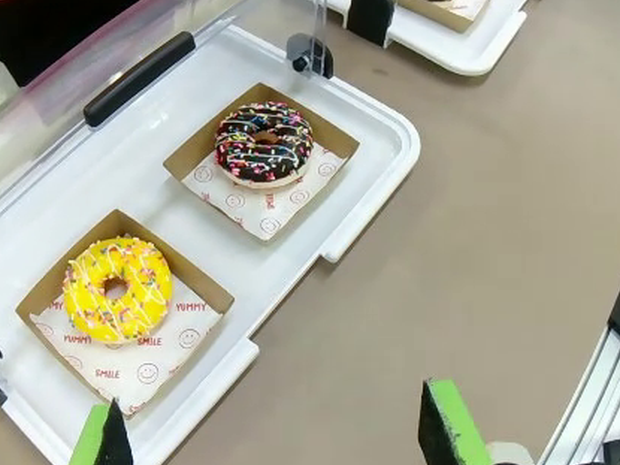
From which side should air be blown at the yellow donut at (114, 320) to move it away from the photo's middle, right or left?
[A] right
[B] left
A
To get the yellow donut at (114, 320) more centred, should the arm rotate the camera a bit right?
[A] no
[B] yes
A
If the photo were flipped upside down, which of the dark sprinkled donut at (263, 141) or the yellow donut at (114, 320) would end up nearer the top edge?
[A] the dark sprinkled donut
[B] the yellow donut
B
